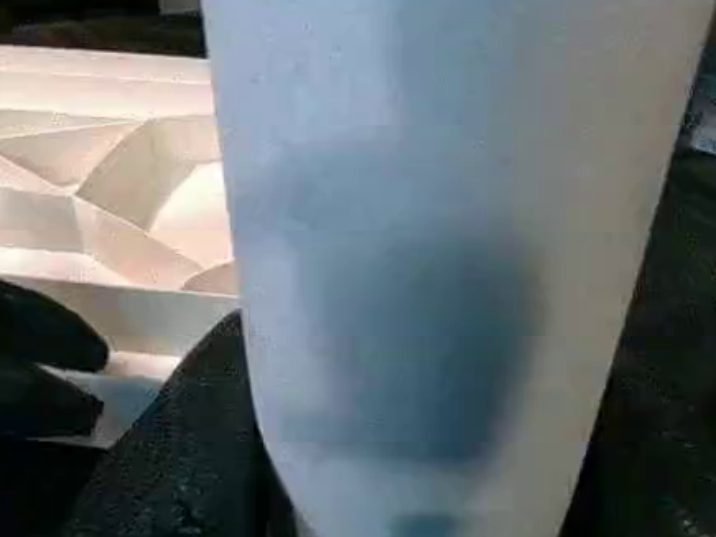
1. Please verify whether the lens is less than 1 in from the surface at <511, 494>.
No.
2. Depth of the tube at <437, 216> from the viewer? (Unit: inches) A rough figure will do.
2
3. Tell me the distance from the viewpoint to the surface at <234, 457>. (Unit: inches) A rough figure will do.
3
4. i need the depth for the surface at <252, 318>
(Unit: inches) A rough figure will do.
3
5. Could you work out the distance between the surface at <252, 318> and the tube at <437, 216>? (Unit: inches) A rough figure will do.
1
